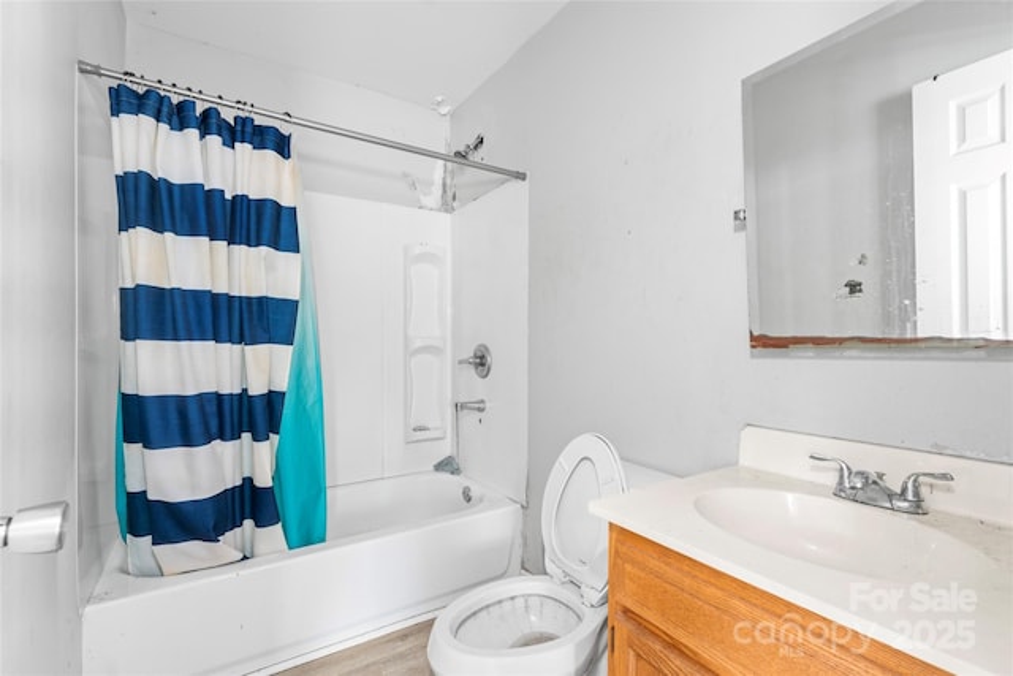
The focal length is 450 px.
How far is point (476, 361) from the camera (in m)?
2.262
